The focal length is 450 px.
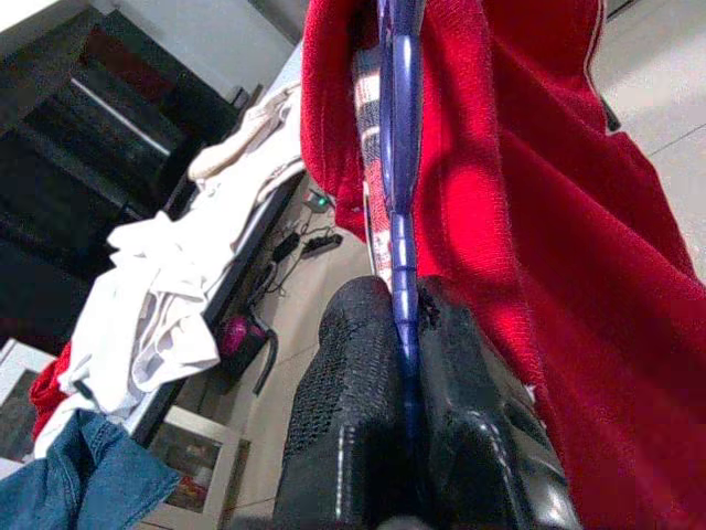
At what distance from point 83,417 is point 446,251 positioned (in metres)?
0.562

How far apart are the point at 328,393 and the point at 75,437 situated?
0.578m

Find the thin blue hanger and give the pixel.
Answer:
(399, 165)

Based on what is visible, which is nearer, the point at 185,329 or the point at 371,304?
the point at 371,304

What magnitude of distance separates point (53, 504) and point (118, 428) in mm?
97

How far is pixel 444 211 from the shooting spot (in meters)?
0.116

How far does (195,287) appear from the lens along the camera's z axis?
56.0 centimetres

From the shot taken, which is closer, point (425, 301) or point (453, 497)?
point (453, 497)

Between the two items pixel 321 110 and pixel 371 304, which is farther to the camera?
pixel 321 110

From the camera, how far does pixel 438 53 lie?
0.115 m

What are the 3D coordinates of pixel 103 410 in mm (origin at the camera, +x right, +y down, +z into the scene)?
(-307, 176, 540)

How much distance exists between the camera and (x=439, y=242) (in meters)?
0.116

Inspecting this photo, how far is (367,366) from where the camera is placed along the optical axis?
0.065 m

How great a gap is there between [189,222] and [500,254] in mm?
695

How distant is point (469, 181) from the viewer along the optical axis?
11.1cm

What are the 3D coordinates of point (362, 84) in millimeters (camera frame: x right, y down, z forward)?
(2, -47, 116)

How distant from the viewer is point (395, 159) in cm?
8.6

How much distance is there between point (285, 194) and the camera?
61.1cm
